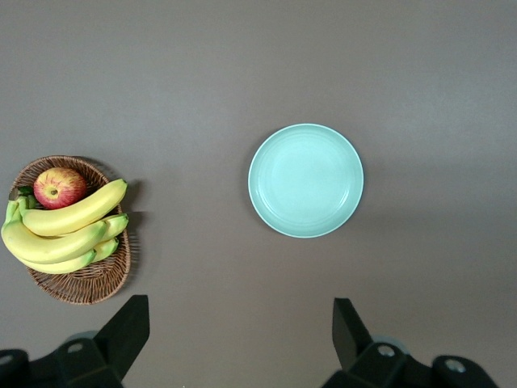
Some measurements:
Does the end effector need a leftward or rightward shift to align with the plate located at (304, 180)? Right.
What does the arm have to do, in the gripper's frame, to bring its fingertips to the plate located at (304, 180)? 8.8 cm to the right, 5.7 cm up, 40.4 cm forward.
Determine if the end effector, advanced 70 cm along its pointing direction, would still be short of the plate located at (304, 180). No.
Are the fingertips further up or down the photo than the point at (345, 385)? Up.
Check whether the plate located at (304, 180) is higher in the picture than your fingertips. Yes.
